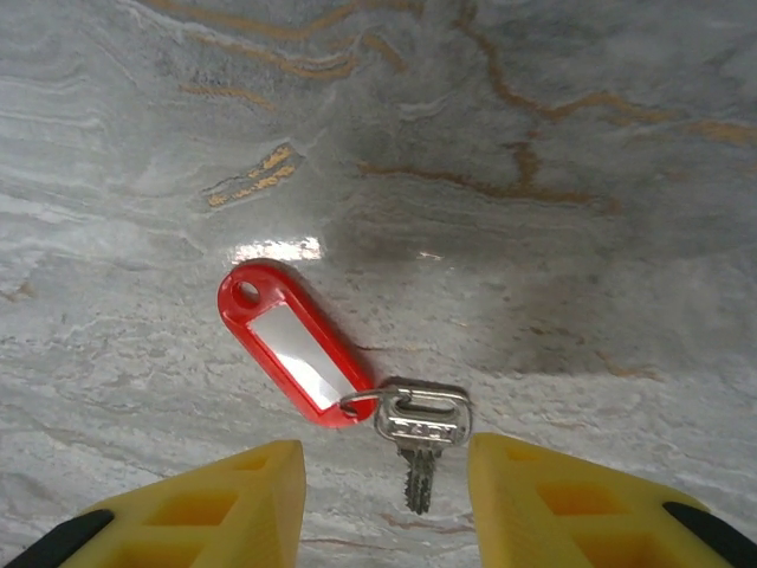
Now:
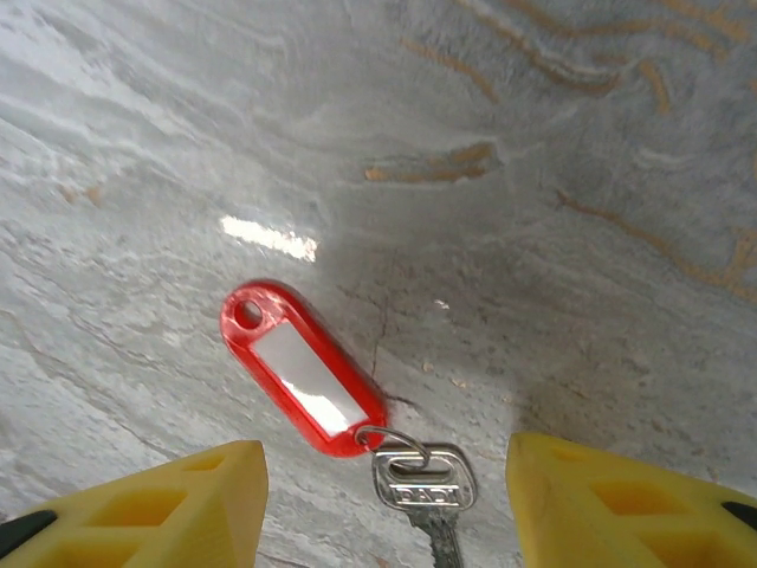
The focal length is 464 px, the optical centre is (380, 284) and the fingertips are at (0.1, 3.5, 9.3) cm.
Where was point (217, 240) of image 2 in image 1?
[130, 294]
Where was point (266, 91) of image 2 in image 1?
[106, 163]
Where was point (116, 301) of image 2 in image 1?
[84, 368]
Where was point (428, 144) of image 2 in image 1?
[243, 162]
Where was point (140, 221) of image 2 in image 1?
[69, 299]
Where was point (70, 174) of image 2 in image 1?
[2, 279]
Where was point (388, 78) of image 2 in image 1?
[186, 120]
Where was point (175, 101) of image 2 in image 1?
[47, 194]
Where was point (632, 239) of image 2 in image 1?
[433, 182]
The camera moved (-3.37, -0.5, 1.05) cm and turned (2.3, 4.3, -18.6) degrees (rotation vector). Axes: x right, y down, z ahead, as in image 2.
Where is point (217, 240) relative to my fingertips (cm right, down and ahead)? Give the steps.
Same point in image 1: (130, 294)
Lens distortion: small
Corrected for the turn = (130, 294) rotated by (-2.3, -4.3, 18.6) degrees = (92, 224)
Disparity in x = 92 - 217 = -125 px
Pixels from centre = 92 - 380 = -288 px
Depth = (focal length * move right - pixels from centre * move ahead) / disparity = (464 * (-3.37) - (-288) * 1.05) / (-125) = (-1563.68 - (-302.4)) / (-125) = -1261.28 / (-125) = 10.1 cm
Right of the camera = (x - centre x) * depth / focal length = (217 - 380) * 10.1 / 464 = -3.5 cm
Down from the camera = (y - centre y) * depth / focal length = (240 - 284) * 10.1 / 464 = -1.0 cm
Offset = (right, down, depth) - fingertips = (-3.5, -1.0, 10.1) - (0.1, 3.5, 9.3) = (-3.6, -4.5, 0.8) cm
Would the fingertips close on that exact spot? no
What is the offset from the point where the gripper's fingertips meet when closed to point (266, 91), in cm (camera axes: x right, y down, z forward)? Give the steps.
Same point in image 1: (106, 163)
Lens distortion: small
Corrected for the turn = (106, 163) rotated by (-2.3, -4.3, 18.6) degrees = (114, 89)
Disparity in x = 114 - 266 = -152 px
Pixels from centre = 114 - 380 = -266 px
Depth = (focal length * move right - pixels from centre * move ahead) / disparity = (464 * (-3.37) - (-266) * 1.05) / (-152) = (-1563.68 - (-279.3)) / (-152) = -1284.38 / (-152) = 8.4 cm
Right of the camera = (x - centre x) * depth / focal length = (266 - 380) * 8.4 / 464 = -2.1 cm
Down from the camera = (y - centre y) * depth / focal length = (91 - 284) * 8.4 / 464 = -3.5 cm
Offset = (right, down, depth) - fingertips = (-2.1, -3.5, 8.4) - (0.1, 3.5, 9.3) = (-2.2, -7.0, -0.9) cm
Would the fingertips close on that exact spot? no
